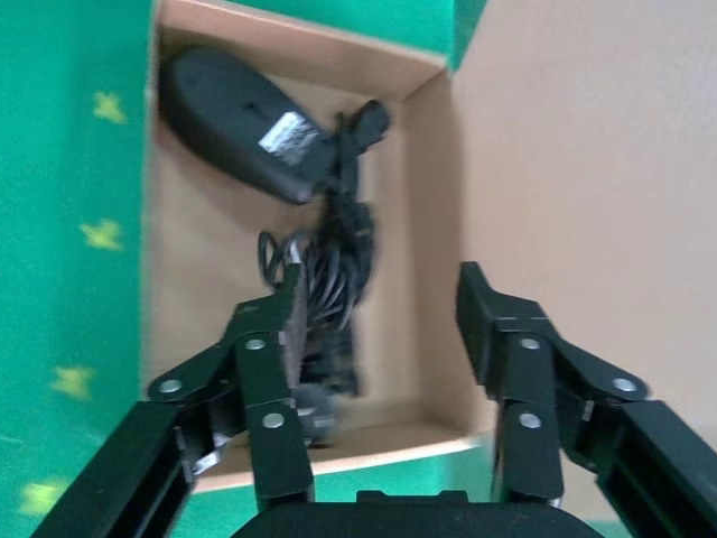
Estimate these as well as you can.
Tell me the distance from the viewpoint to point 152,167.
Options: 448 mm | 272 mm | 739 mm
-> 272 mm
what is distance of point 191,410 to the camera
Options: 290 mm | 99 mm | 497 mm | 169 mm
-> 99 mm
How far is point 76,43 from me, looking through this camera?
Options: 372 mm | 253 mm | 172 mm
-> 253 mm
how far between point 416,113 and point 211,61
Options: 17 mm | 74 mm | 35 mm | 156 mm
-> 156 mm
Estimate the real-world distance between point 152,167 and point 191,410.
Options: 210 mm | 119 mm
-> 210 mm
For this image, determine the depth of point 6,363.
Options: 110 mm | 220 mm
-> 220 mm
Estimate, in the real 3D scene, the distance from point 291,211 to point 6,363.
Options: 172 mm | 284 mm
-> 172 mm
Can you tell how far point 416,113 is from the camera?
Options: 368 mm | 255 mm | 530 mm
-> 368 mm
